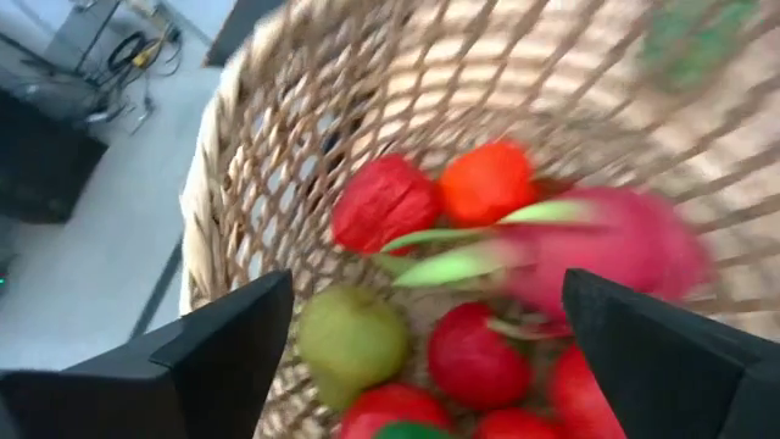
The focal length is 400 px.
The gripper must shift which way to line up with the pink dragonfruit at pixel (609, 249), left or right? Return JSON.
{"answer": "right"}

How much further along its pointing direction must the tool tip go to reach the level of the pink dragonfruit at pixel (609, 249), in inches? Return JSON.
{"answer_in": 3.8}

